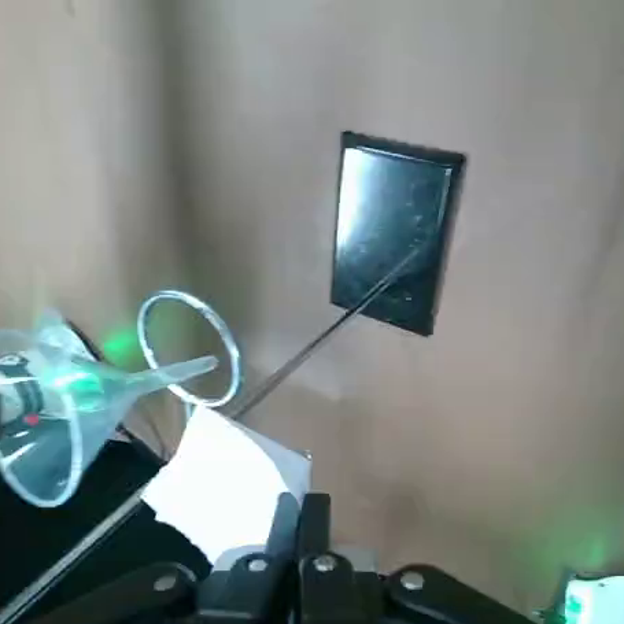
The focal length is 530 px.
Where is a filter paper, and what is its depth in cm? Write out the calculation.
Location: (231, 483)
Endpoints: (193, 544), (258, 435)
Size in pixels = √((258 − 193)² + (544 − 435)²) = 127 px
Real size ≈ 4.0 cm
Distance = focal length × real size / size in pixels = 530 × 4.0 / 127 = 16.7 cm
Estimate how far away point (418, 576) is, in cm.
10.1
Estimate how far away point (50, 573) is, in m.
0.316
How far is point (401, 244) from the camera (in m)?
0.571
